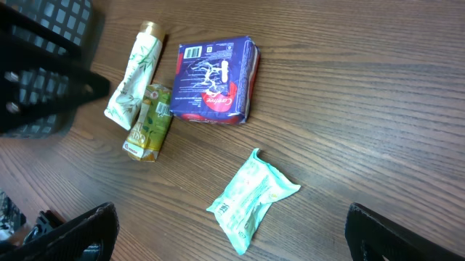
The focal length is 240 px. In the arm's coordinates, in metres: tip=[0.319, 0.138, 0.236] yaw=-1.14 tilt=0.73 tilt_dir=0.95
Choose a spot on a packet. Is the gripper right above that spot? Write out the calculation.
Packet: pixel (259, 187)
Going straight down, the gripper lands at: (306, 187)
Error right in the image ≈ -0.056 m
Error up in the image ≈ -0.001 m
Image right, in the arm's axes = (cos(yaw), sin(yaw)) = (cos(-1.14), sin(-1.14)) = (0.418, -0.909)
Image up, in the arm's axes = (-sin(yaw), cos(yaw)) = (0.909, 0.418)
Move = error right × image right + error up × image up = -0.056 × (0.418, -0.909) + (-0.001) × (0.909, 0.418) = (-0.024, 0.050) m
Goal = tip + move = (0.319, 0.138) + (-0.024, 0.050) = (0.295, 0.188) m
Length of the move = √((-0.024)² + 0.050²) = 0.055 m
Lined up (within 0.02 m)? 0.055 ≥ 0.02, so no
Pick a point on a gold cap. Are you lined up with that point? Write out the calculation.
Gold cap: pixel (150, 28)
Going straight down, the gripper lands at: (306, 187)
Error right in the image ≈ -0.261 m
Error up in the image ≈ 0.286 m
Image right, in the arm's axes = (cos(yaw), sin(yaw)) = (cos(-1.14), sin(-1.14)) = (0.418, -0.909)
Image up, in the arm's axes = (-sin(yaw), cos(yaw)) = (0.909, 0.418)
Move = error right × image right + error up × image up = -0.261 × (0.418, -0.909) + 0.286 × (0.909, 0.418) = (0.151, 0.357) m
Goal = tip + move = (0.319, 0.138) + (0.151, 0.357) = (0.470, 0.495) m
Length of the move = √(0.151² + 0.357²) = 0.388 m
Lined up (within 0.02 m)? 0.388 ≥ 0.02, so no
